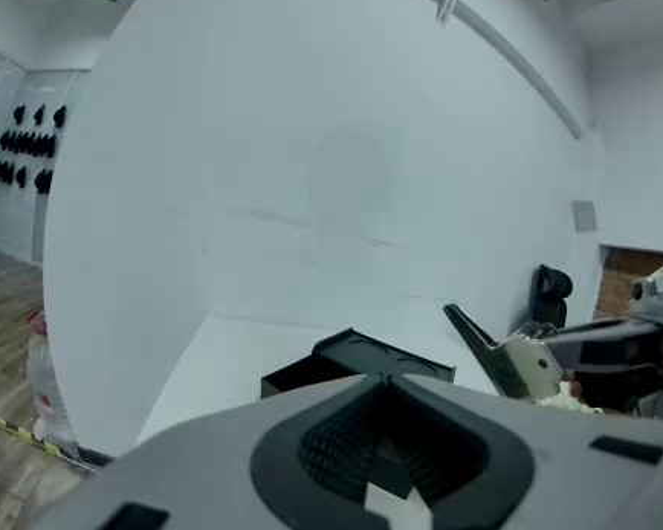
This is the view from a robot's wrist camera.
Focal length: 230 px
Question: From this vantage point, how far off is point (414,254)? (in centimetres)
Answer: The camera is 72.0 centimetres from point (414,254).

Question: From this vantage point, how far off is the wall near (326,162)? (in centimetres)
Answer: The camera is 61.8 centimetres from the wall near (326,162).

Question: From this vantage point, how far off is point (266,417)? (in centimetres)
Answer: The camera is 6.9 centimetres from point (266,417).

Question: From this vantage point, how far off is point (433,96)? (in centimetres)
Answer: The camera is 64.6 centimetres from point (433,96).

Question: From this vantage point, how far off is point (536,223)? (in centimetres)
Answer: The camera is 86.0 centimetres from point (536,223).

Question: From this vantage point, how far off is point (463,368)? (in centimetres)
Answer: The camera is 54.8 centimetres from point (463,368).

